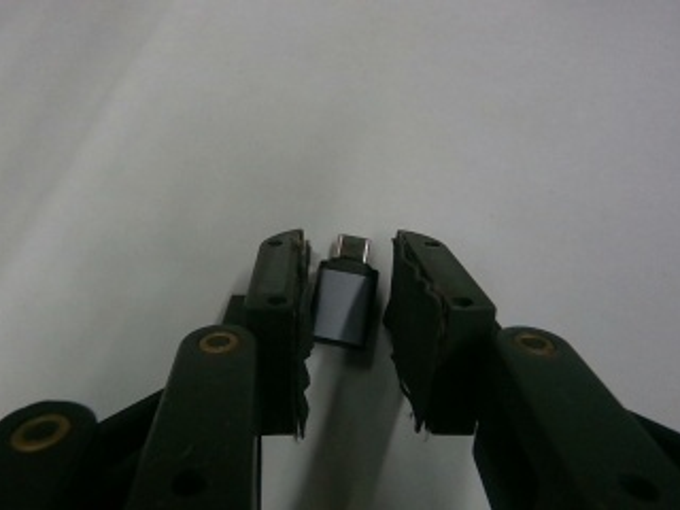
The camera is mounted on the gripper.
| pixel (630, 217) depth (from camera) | 127 mm |
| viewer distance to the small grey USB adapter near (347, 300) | 102 mm |
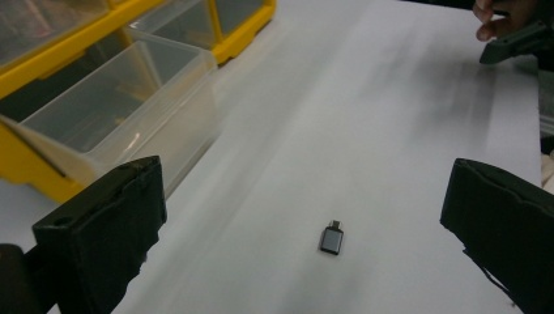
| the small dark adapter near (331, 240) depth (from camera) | 220 mm |
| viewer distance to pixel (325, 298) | 200 mm |
